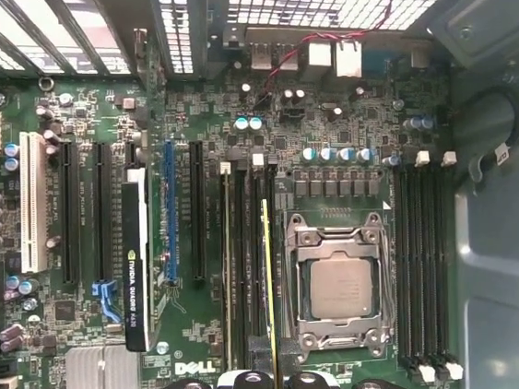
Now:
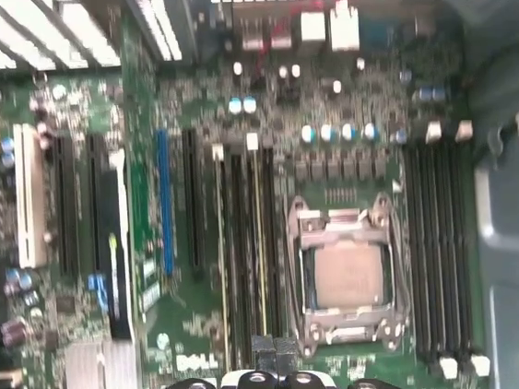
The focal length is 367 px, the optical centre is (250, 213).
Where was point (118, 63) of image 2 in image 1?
[127, 72]
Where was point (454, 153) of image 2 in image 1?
[438, 177]
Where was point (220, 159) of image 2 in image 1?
[228, 173]
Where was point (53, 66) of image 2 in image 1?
[59, 71]
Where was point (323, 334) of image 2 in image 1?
[315, 340]
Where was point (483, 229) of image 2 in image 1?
[461, 248]
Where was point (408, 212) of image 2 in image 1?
[396, 230]
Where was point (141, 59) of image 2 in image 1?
[159, 75]
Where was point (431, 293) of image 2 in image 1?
[414, 305]
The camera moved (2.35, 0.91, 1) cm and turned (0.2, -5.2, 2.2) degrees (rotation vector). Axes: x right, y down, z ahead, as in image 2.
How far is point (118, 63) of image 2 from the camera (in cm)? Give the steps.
Same point in image 1: (127, 72)
Lens distortion: small
With the camera's turn undone = (127, 72) rotated by (-0.2, 5.2, -2.2) degrees = (158, 81)
Disparity in x = 158 - 118 = 40 px
Pixels from centre = 158 - 250 = -92 px
Depth = (focal length * move right - pixels from centre * move ahead) / disparity = (367 * 2.35 - (-92) * 1) / 40 = (862.45 - (-92)) / 40 = 954.45 / 40 = 23.9 cm
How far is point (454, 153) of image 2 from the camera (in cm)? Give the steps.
Same point in image 1: (438, 177)
Lens distortion: small
With the camera's turn undone = (438, 177) rotated by (-0.2, 5.2, -2.2) degrees = (481, 168)
Disparity in x = 481 - 454 = 27 px
Pixels from centre = 481 - 250 = 231 px
Depth = (focal length * move right - pixels from centre * move ahead) / disparity = (367 * 2.35 - 231 * 1) / 27 = (862.45 - 231) / 27 = 631.45 / 27 = 23.4 cm
